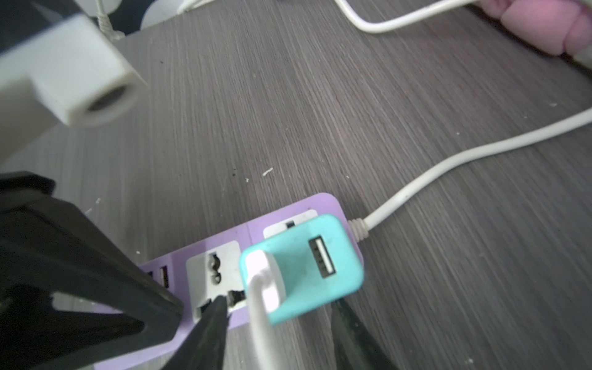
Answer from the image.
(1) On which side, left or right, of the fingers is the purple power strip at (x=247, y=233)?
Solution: Left
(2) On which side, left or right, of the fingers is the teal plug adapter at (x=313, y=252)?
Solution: Right
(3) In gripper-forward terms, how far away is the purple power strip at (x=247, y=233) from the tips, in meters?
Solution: About 0.033 meters
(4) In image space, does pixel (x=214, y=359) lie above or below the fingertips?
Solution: Below
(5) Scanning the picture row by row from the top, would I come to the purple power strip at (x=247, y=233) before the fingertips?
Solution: Yes
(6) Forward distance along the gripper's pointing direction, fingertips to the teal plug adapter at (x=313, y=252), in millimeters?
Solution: About 12 millimeters
